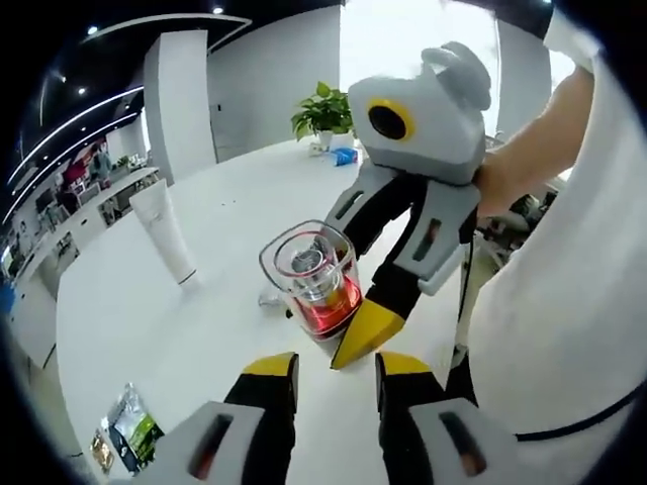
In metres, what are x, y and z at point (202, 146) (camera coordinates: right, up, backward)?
(-1.635, 1.383, -2.051)

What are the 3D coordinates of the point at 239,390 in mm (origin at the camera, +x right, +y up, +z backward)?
(-36, -52, -65)

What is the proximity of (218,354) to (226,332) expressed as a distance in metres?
0.033

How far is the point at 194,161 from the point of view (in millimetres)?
2047

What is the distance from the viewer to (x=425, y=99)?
7.1 centimetres

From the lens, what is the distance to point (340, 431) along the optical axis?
15.8cm

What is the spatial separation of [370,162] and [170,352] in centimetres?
33.1

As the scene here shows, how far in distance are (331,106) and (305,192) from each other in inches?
20.72

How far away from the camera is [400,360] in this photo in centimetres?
9.5

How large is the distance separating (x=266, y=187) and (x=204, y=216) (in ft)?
0.713

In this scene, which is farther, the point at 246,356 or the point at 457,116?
the point at 246,356

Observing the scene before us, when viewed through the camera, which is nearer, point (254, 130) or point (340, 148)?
point (340, 148)

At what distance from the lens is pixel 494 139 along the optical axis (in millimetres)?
1161

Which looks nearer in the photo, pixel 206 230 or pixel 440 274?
pixel 440 274

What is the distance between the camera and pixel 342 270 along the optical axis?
0.323 feet

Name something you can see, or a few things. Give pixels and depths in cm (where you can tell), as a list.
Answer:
- potted plant (324, 113): 80.7 cm
- white table (152, 333)
- printed sachet (131, 429)

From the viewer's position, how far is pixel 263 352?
22.7cm

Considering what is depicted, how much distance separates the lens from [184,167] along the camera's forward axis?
195.3 centimetres
